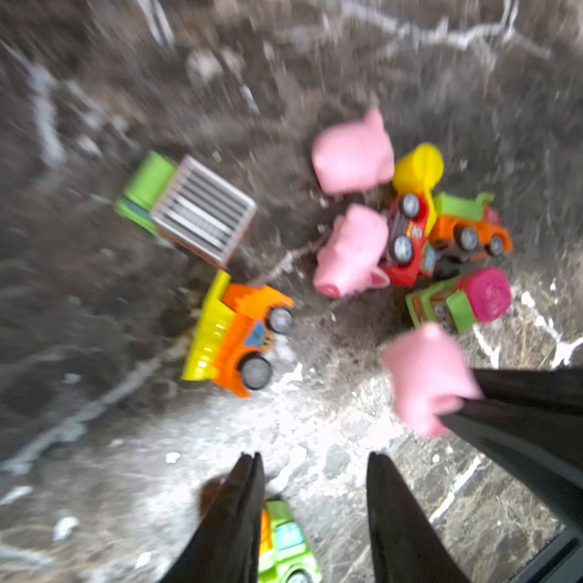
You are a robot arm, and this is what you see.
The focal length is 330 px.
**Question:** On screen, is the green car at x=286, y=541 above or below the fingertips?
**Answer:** below

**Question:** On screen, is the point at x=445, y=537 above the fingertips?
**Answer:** nope

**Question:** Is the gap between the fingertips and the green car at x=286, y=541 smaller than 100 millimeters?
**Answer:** yep

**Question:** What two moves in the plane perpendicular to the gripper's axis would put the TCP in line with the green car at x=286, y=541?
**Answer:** 12 millimeters left and 70 millimeters down

